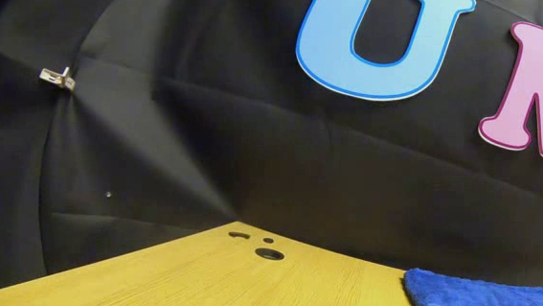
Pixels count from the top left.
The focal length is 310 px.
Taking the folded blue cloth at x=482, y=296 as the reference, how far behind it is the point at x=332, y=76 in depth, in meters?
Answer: Approx. 0.213 m.
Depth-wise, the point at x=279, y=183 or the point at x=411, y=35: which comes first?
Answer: The point at x=411, y=35.
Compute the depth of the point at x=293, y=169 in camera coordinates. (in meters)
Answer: Approx. 0.676 m.
